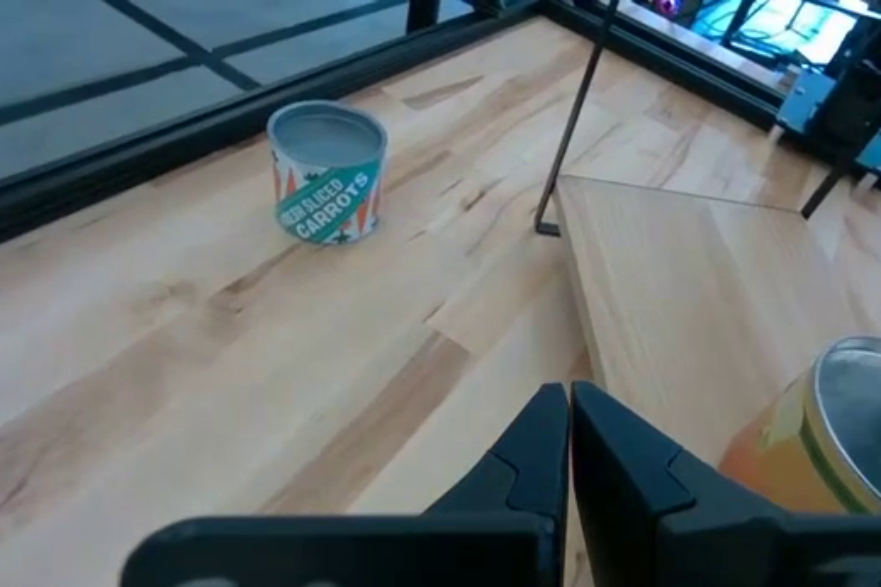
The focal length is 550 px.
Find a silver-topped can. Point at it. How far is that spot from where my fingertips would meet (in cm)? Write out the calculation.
Where the fingertips would meet: pixel (567, 407), depth ~ 11.0 cm
Silver-topped can: pixel (328, 138), depth ~ 31.6 cm
Ahead = object depth - fingertip depth = 31.6 - 11.0 = 20.6 cm
Right of the fingertips ~ -11.8 cm
Down from the fingertips ~ -11.9 cm
Total distance = sqrt(ahead**2 + right**2 + down**2) = sqrt(20.6**2 + (-11.8)**2 + (-11.9)**2) = 26.6 cm
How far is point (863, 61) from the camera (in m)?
0.538
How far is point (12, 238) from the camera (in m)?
0.280
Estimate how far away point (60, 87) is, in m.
1.644
